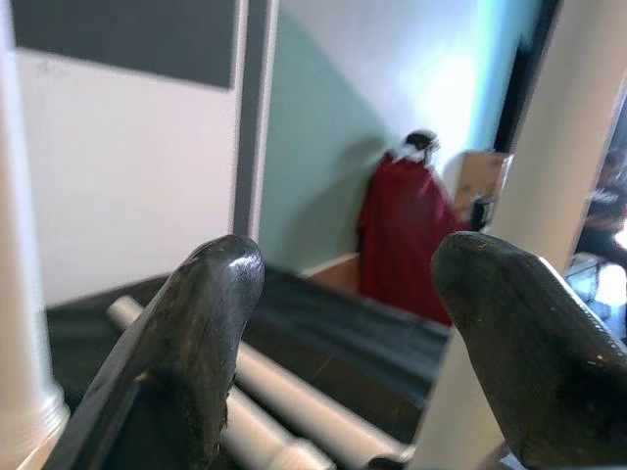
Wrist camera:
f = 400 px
(1) Report the point-to-point distance between the surface at (x=244, y=33) and the surface at (x=479, y=343).
Solution: 92.7 cm
(2) the depth at the surface at (x=488, y=247)?
Solution: 8.2 cm
(3) Tell me the distance from the viewpoint to the surface at (x=244, y=33).
Solution: 85.7 cm
